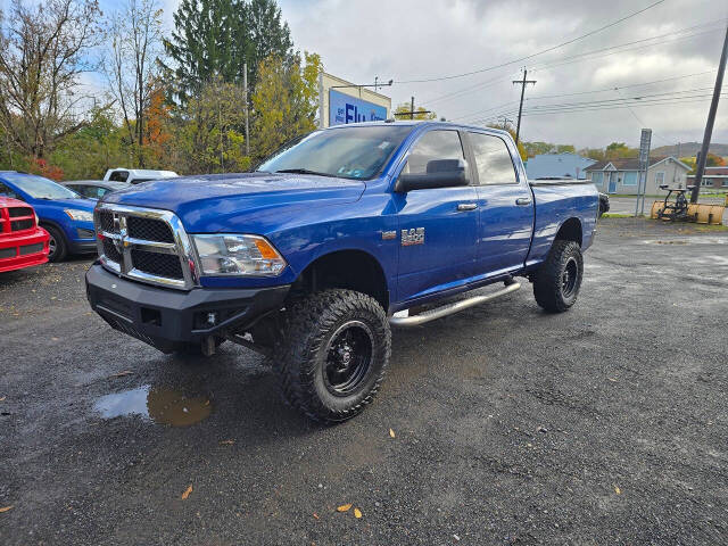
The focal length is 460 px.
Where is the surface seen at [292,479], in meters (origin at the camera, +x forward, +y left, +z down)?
(2.39, 0.37, 1.07)

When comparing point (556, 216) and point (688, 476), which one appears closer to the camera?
point (688, 476)

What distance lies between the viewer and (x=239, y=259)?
7.97 feet

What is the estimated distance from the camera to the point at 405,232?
319 centimetres

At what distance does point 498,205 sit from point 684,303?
3.68 meters

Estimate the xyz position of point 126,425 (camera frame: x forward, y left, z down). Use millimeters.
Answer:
(2883, 1480, 955)

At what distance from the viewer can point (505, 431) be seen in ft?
9.39

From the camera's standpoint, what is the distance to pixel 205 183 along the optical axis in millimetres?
2885

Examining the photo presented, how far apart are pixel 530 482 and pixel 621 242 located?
12.2 metres

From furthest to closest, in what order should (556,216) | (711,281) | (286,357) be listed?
(711,281)
(556,216)
(286,357)

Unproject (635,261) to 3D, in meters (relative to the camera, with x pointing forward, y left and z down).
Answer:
(9.46, -5.55, -0.24)

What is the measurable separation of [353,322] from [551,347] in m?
2.39

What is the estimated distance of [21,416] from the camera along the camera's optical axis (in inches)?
117

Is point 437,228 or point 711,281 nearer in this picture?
point 437,228

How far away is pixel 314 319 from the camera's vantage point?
2678mm

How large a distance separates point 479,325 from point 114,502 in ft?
12.4

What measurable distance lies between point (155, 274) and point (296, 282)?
82 centimetres

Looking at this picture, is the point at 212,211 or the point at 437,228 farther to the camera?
the point at 437,228

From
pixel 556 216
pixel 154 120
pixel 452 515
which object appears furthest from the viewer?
pixel 154 120

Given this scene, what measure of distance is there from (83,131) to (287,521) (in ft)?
69.8

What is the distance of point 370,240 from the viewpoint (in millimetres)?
2953

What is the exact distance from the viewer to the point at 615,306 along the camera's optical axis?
5.83 m

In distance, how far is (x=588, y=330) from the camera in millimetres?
4887
